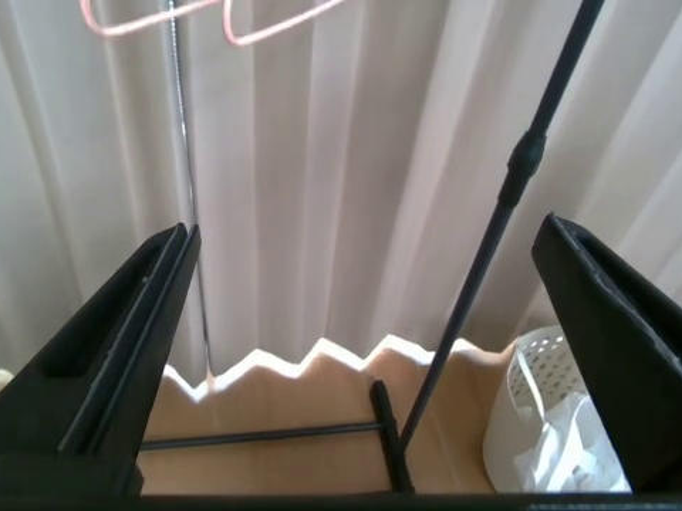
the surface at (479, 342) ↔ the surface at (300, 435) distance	585 mm.
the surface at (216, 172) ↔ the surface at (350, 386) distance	709 mm.
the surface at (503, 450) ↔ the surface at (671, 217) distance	670 mm.
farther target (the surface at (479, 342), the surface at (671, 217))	The surface at (479, 342).
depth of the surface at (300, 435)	1124 mm.
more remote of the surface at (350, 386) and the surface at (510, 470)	The surface at (350, 386).
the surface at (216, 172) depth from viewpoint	803 mm.
